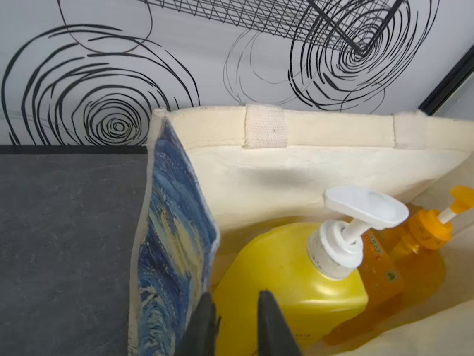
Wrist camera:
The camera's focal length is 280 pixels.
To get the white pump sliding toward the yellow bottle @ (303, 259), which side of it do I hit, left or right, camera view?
right
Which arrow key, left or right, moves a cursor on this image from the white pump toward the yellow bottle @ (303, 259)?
left
